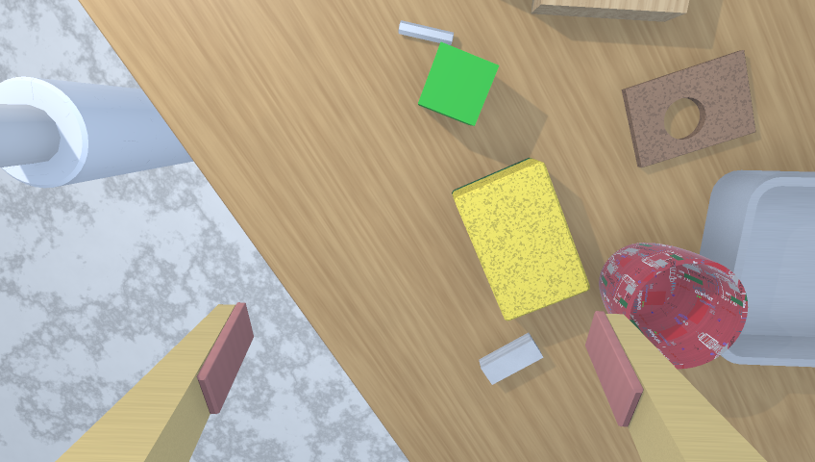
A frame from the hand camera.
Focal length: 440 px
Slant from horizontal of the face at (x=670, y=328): 82 deg
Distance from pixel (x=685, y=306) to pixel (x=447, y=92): 10.8 inches
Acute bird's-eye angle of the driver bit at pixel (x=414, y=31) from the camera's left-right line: 12 deg
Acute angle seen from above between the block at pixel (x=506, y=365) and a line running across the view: 33 deg
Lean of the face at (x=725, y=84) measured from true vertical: 90 deg
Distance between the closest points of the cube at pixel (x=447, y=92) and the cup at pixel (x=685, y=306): 6.4 inches
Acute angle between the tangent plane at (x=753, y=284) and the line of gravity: 90 deg
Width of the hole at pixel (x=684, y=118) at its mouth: 1.3 inches
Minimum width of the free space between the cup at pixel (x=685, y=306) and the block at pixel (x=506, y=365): 2.7 inches
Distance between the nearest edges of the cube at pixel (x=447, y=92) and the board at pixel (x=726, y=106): 4.2 inches
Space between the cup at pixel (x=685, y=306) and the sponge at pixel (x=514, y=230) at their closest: 0.6 inches
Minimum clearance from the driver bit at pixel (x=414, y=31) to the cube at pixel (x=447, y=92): 0.2 inches
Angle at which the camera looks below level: 76 deg
